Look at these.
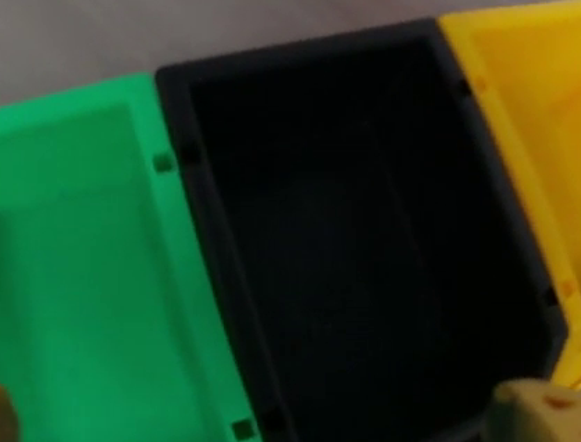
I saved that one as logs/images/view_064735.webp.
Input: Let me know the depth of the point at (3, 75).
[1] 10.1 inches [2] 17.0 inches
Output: [1]
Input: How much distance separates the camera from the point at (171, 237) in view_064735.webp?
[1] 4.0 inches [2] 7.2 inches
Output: [2]
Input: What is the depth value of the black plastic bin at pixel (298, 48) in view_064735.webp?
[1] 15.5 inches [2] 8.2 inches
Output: [2]
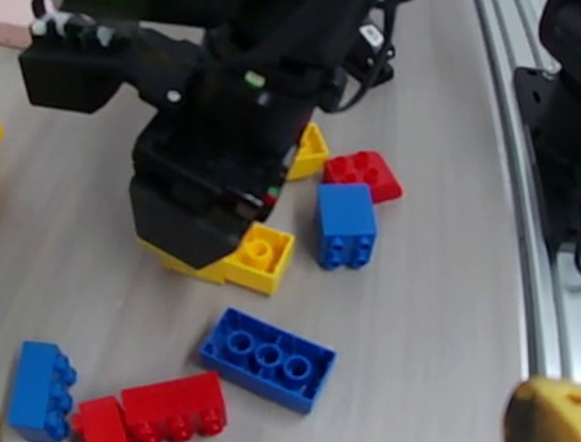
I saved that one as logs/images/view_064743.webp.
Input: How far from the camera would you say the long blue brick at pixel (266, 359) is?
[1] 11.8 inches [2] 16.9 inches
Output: [1]
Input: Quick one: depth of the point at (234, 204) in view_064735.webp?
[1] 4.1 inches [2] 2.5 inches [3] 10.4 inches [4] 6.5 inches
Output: [3]
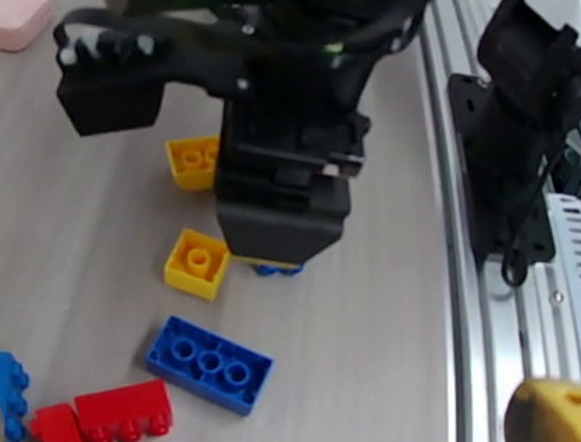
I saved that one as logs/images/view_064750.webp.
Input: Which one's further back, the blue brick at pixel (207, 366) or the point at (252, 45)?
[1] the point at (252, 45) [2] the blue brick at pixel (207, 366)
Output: [2]
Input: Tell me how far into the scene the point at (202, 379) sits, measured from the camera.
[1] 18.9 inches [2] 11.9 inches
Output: [2]
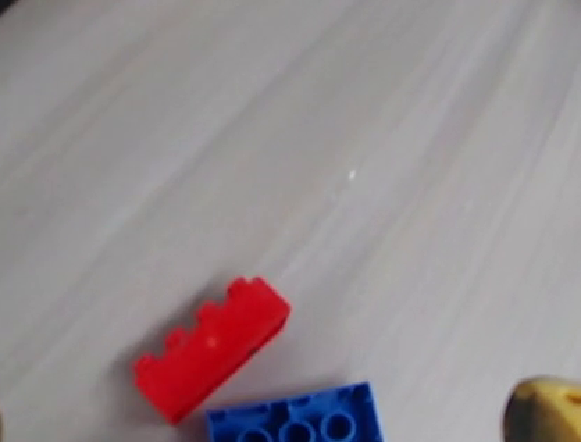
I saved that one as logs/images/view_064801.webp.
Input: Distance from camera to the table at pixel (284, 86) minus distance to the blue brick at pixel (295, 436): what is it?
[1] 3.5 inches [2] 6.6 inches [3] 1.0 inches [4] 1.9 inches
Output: [1]
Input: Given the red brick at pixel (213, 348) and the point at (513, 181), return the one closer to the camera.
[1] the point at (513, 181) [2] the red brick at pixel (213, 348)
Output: [2]
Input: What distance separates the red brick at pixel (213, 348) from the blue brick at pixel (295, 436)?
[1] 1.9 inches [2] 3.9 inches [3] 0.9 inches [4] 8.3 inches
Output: [1]
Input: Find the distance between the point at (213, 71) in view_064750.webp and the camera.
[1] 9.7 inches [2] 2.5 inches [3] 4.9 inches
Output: [1]
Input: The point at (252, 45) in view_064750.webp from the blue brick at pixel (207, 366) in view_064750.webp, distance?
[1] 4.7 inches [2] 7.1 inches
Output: [2]
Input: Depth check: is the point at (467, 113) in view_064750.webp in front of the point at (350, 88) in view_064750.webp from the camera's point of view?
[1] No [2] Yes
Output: [1]
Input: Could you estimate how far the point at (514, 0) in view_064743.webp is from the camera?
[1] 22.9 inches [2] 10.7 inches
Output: [1]
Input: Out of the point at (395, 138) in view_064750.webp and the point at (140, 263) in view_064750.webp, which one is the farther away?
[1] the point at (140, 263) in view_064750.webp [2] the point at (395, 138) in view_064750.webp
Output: [2]
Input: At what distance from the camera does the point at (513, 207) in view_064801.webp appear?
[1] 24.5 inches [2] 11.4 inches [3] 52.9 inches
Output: [2]
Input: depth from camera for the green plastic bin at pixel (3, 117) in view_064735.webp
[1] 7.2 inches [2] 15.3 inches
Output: [1]
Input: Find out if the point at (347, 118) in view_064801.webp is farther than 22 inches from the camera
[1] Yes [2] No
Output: [2]
